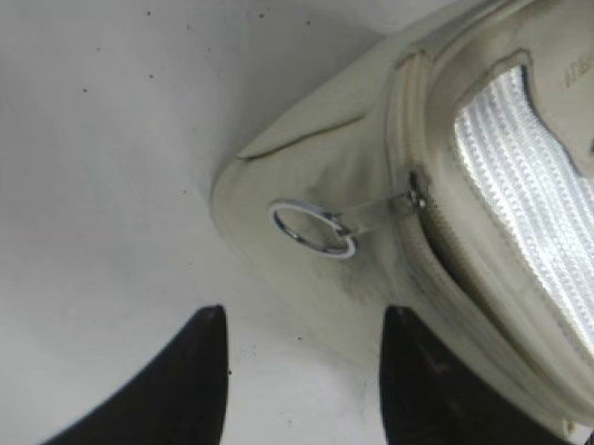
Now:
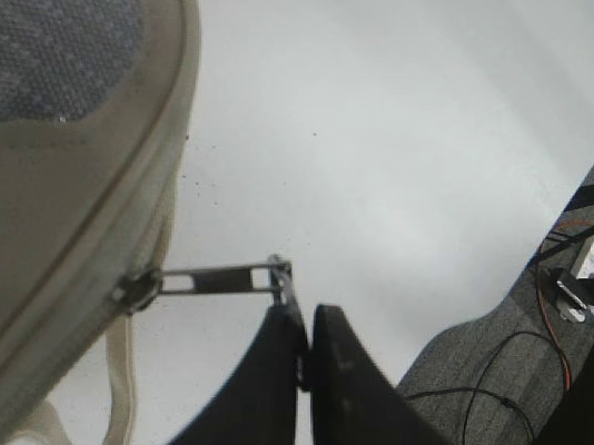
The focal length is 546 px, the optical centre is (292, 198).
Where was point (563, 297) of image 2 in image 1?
out of view
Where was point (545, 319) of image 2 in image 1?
hidden
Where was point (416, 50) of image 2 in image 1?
out of view
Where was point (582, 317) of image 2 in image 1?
out of view
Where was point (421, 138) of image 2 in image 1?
out of view
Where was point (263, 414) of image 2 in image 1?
on the gripper
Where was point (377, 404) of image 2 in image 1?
on the gripper
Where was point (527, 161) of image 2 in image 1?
out of view
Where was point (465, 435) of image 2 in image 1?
out of view
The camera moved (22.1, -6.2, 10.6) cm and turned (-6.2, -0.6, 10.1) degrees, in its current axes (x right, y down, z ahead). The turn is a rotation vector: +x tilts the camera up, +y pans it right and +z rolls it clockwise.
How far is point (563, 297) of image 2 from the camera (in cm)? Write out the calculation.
Match in image 1: out of view, so can't triangulate
Depth ≈ 144.3 cm
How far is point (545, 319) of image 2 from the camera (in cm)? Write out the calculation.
Match in image 1: hidden, so can't triangulate
Depth ≈ 144.6 cm
